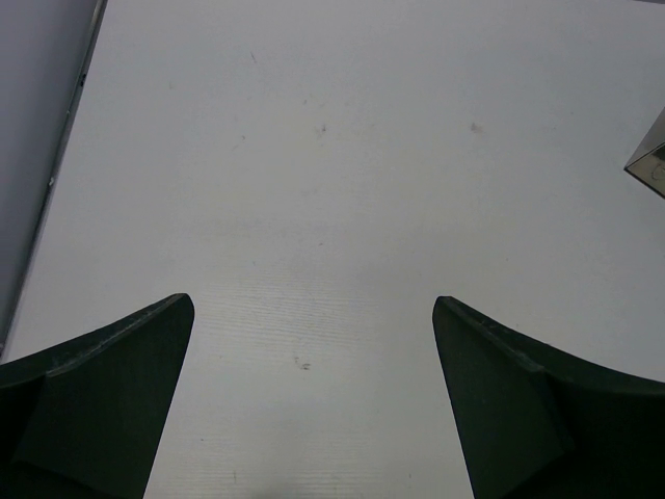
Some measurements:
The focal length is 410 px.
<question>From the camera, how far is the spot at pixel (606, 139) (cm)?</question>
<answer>51.5cm</answer>
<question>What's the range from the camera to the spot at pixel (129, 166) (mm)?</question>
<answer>449mm</answer>
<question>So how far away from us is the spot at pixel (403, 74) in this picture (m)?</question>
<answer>0.517m</answer>
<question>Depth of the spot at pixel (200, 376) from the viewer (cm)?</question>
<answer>39.3cm</answer>
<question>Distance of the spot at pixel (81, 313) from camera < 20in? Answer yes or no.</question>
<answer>yes</answer>
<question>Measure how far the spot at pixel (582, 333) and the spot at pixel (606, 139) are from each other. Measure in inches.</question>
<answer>10.2in</answer>
